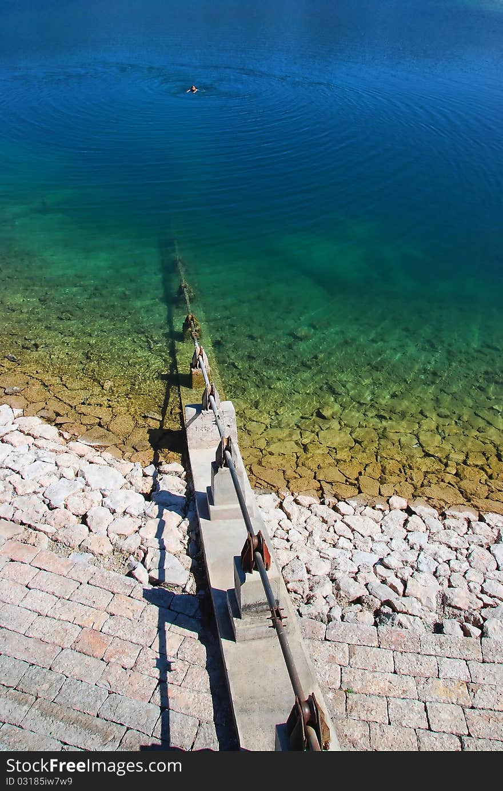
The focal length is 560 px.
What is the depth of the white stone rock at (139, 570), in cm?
758.6
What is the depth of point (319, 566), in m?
8.203
